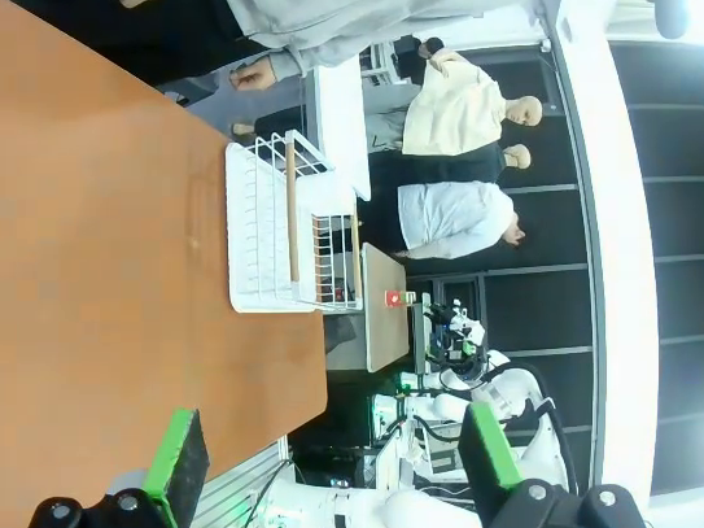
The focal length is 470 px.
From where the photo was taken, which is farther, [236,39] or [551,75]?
[551,75]

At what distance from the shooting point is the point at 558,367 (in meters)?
3.54

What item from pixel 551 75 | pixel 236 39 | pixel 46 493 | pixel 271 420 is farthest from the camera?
pixel 551 75

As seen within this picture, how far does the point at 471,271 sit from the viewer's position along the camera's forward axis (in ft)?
12.36

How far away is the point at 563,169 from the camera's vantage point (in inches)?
142.00

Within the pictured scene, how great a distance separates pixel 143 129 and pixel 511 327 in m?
3.54

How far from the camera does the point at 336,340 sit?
89.23 inches

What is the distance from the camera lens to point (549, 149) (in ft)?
11.97

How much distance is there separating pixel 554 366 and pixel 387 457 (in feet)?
6.76

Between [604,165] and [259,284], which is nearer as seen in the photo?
[259,284]

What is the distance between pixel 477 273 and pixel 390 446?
195.5 cm

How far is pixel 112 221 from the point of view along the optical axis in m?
0.51

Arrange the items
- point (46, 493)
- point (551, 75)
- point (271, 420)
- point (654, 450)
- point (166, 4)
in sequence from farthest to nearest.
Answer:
point (551, 75) > point (654, 450) > point (271, 420) > point (166, 4) > point (46, 493)

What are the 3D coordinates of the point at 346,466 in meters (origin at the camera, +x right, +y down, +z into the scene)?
(-0.019, 1.026, 2.240)

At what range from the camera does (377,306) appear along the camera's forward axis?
7.354ft

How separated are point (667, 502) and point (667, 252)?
84.59 inches

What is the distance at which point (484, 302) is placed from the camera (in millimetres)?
3732

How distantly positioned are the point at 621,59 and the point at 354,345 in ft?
11.71

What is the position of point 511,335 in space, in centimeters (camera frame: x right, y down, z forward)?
(130.6, 57.0, 366.2)

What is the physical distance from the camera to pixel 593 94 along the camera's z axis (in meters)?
3.48

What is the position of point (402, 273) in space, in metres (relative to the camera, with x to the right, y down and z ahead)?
(0.305, 0.053, 2.825)

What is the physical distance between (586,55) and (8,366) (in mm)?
4425

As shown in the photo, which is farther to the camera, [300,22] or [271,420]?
[271,420]
